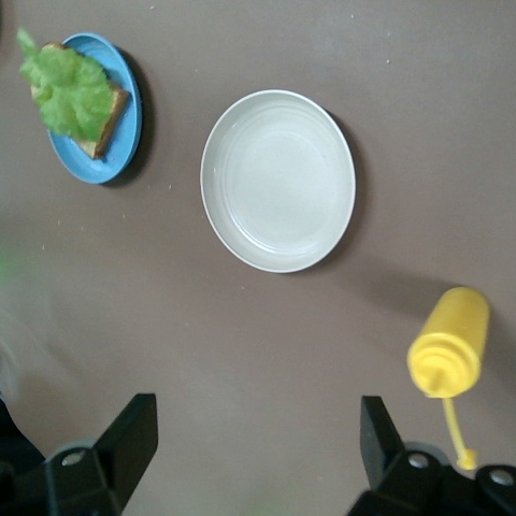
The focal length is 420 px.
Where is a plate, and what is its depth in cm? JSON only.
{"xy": [278, 182], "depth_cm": 47.6}
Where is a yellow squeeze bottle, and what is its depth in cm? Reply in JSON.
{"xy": [445, 354], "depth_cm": 28.2}
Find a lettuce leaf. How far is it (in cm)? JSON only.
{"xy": [70, 90], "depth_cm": 55.9}
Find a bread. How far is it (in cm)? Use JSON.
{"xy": [95, 149], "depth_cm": 59.2}
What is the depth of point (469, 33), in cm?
36.1
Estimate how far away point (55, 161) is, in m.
0.676
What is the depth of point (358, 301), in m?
0.466
